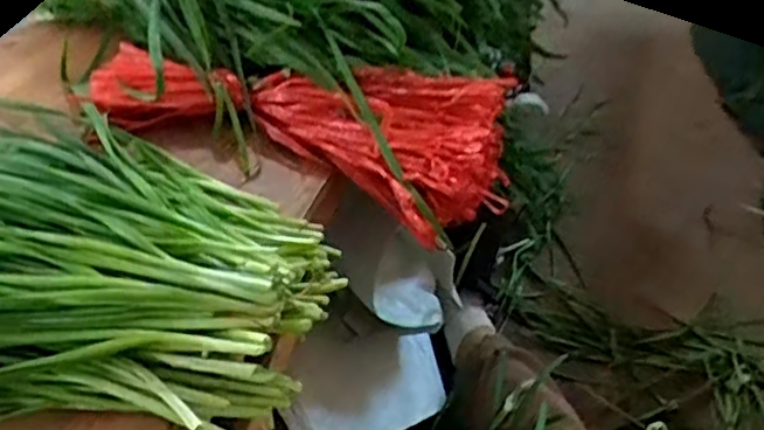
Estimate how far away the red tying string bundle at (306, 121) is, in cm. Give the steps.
Edges: (91, 100), (502, 137)
Actual size ≈ 32.6 cm
Apparent size = sqrt((502 - 91)^2 + (137 - 100)^2) = 413 px
Focal length ≈ 720 px
Distance from the camera = focal length * actual size / apparent size = 720 * 32.6 / 413 = 56.8 cm
